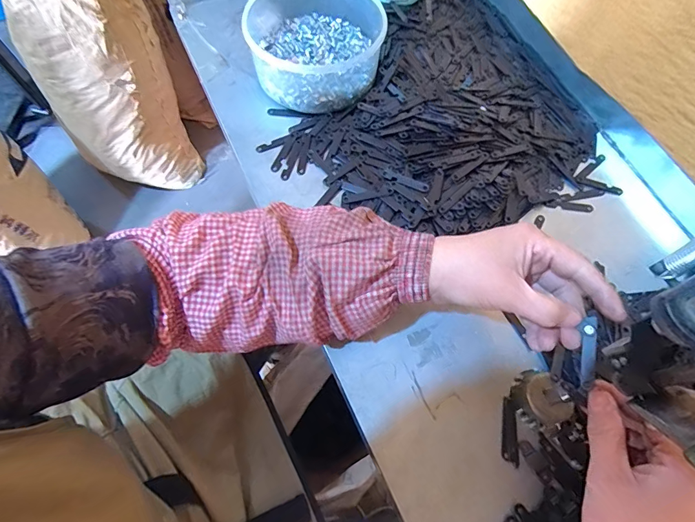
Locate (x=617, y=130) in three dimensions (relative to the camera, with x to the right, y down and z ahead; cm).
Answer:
(31.2, -15.1, 46.9)

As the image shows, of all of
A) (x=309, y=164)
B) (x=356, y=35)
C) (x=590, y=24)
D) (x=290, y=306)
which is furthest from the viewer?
(x=590, y=24)

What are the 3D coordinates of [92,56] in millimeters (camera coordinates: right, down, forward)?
(-592, -474, 939)

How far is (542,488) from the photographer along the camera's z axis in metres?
0.32

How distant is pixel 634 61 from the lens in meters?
1.12

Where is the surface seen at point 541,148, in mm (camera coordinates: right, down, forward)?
(213, -124, 445)

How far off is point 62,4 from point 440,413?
1.05 m

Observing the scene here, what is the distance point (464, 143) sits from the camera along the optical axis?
42.6 centimetres

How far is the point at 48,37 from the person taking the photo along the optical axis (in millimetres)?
866

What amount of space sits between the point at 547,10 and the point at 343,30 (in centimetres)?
108.9

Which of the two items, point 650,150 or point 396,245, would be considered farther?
point 650,150

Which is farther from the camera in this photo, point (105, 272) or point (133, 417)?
point (133, 417)

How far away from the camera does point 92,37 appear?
90.2cm

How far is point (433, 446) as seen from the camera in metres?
0.33

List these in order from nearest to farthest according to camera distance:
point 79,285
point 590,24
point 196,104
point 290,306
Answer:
point 79,285 → point 290,306 → point 590,24 → point 196,104

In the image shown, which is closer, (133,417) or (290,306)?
(290,306)

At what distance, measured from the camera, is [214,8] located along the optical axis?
1.726 ft

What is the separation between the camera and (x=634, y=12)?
3.507 feet

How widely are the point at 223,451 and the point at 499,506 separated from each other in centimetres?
34.0

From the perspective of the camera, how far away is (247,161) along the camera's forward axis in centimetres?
43.0

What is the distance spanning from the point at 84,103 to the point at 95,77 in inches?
3.14

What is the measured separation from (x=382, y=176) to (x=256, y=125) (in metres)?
0.15

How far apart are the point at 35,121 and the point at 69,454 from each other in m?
1.56
